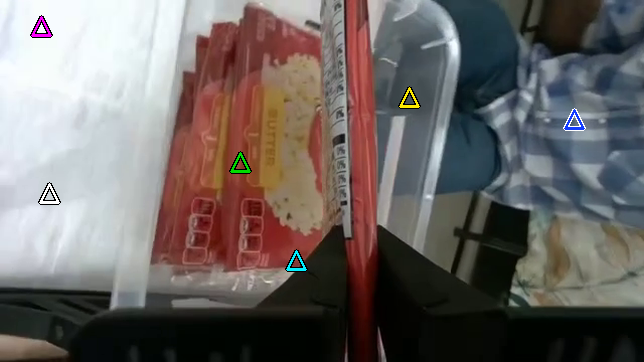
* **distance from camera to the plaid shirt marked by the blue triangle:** 59 centimeters.
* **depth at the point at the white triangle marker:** 23 centimeters.
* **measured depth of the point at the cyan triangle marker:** 20 centimeters.
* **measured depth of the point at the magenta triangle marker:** 22 centimeters.
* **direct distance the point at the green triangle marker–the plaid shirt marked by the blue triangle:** 66 centimeters.
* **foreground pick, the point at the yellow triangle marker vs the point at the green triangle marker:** The point at the green triangle marker.
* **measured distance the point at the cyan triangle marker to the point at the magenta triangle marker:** 23 centimeters.
